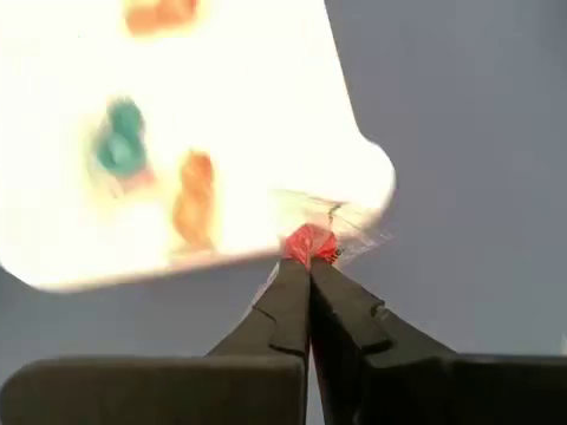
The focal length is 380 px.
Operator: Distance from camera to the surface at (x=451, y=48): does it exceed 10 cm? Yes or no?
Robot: Yes
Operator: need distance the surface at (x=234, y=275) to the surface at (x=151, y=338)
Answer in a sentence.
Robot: It's about 5.3 cm.
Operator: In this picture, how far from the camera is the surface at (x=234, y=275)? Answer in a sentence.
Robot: I'd estimate 20.2 cm.
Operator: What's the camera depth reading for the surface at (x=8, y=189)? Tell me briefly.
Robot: Around 21.0 cm.
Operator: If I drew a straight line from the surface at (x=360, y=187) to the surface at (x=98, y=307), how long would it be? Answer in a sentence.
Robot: It comes to 15.5 cm.
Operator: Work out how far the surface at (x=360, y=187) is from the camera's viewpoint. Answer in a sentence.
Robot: I'd say 21.2 cm.
